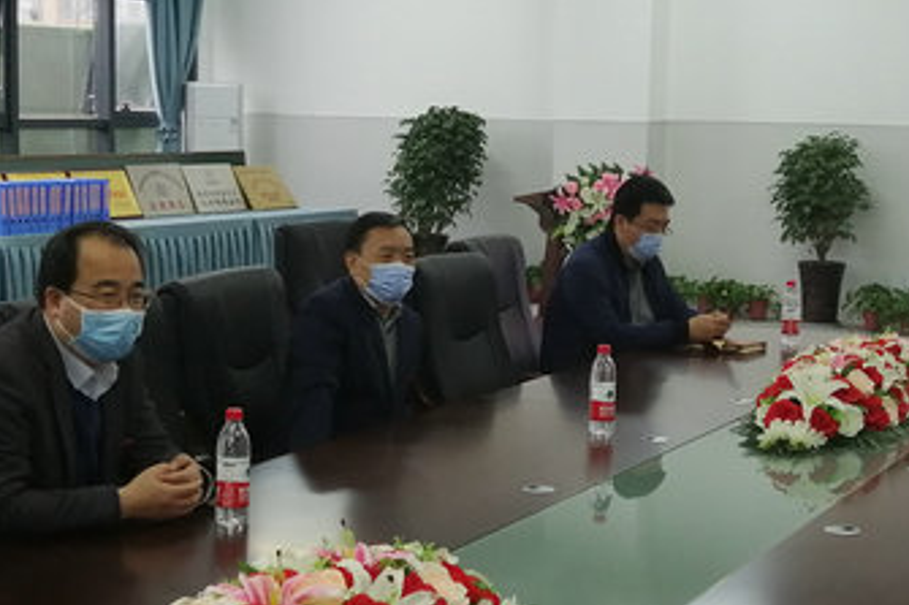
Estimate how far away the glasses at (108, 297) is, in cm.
309.3
